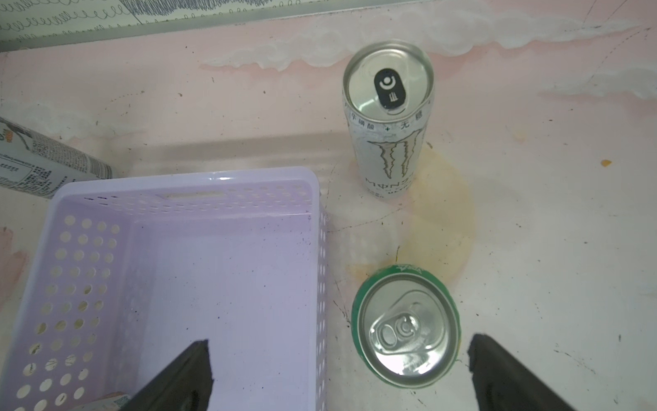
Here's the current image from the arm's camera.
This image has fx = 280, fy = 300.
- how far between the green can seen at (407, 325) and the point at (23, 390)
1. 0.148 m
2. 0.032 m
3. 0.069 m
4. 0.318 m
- 4
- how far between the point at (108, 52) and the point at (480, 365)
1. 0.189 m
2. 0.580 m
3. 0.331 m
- 2
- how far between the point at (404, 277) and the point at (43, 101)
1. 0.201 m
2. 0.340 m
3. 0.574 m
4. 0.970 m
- 3
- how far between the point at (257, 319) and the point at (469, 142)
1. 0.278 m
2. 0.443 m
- 1
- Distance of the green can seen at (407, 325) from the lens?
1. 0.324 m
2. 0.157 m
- 2
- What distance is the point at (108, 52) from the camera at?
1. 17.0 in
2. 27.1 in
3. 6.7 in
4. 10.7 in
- 1
